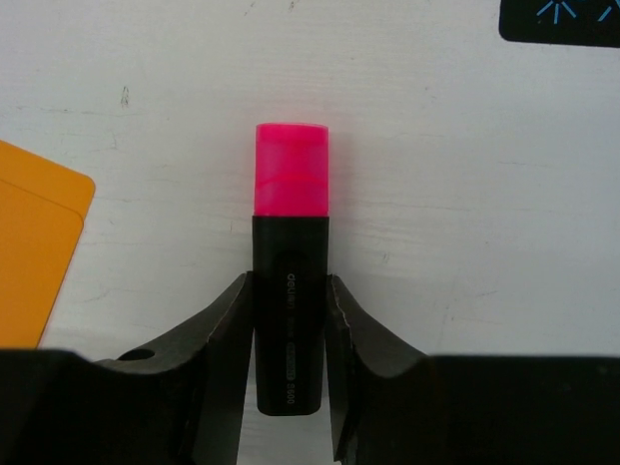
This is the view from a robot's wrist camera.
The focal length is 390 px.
the point at 560,137 or the point at 225,441 farther away: point at 560,137
the point at 319,226 camera distance (millimetres): 135
range the point at 234,172 to the point at 225,441 (millimetres): 96
camera depth of the point at 392,226 (millimetres): 149
